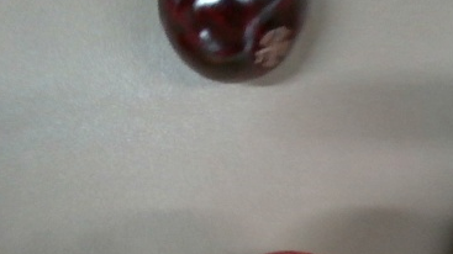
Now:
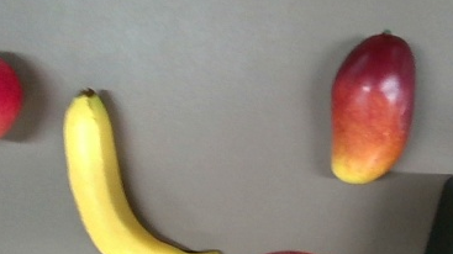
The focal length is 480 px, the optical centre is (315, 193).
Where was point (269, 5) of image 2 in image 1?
[371, 137]
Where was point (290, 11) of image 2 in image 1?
[408, 145]
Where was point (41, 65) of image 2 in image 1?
out of view
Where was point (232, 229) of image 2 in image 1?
out of view
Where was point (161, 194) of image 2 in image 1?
out of view
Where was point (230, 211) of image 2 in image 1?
out of view
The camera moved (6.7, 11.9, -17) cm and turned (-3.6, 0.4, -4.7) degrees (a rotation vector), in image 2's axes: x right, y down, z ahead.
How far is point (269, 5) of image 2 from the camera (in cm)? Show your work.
Same point in image 1: (371, 137)
Lens distortion: small
Without the rotation = (371, 137) rotated by (3.6, -0.4, 4.7) degrees = (374, 111)
Parallax in y = 111 - 5 = 106 px
Pixels from centre = 111 - 193 = -82 px
Depth = (focal length * move down - pixels from centre * move ahead) / parallax = (480 * 11.9 - (-82) * (-17)) / 106 = (5712 - 1394) / 106 = 4318 / 106 = 40.7 cm
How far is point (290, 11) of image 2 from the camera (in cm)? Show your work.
Same point in image 1: (408, 145)
Lens distortion: small
Without the rotation = (408, 145) rotated by (3.6, -0.4, 4.7) degrees = (410, 122)
Parallax in x = 410 - 290 = 120 px
Pixels from centre = 410 - 315 = 95 px
Depth = (focal length * move right - pixels from centre * move ahead) / parallax = (480 * 6.7 - 95 * (-17)) / 120 = (3216 - (-1615)) / 120 = 4831 / 120 = 40.3 cm
